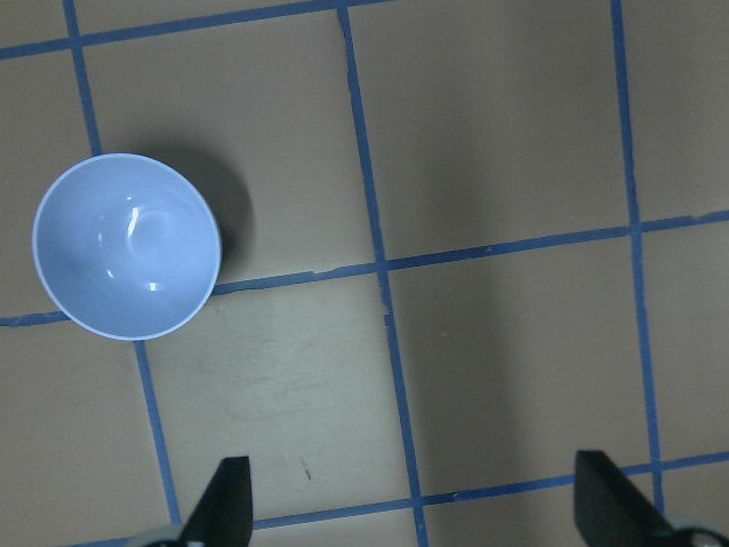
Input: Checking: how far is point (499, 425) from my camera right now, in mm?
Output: 522
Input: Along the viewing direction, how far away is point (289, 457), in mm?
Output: 523
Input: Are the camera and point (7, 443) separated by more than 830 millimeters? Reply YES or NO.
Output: NO.
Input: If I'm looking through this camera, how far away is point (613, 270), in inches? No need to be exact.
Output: 20
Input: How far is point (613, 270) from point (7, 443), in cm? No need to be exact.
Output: 61
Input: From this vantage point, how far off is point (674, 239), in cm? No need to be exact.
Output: 50
